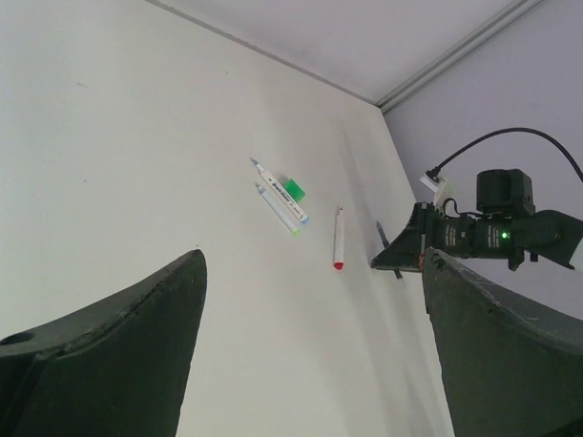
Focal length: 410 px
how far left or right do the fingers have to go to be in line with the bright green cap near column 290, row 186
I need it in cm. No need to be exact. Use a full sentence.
The sideways correction needed to align the end effector with the bright green cap near column 290, row 186 is 4 cm to the left.
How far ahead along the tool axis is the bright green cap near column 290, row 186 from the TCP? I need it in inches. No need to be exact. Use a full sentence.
The bright green cap near column 290, row 186 lies ahead of the gripper tips, along the gripper axis, by 12 in.
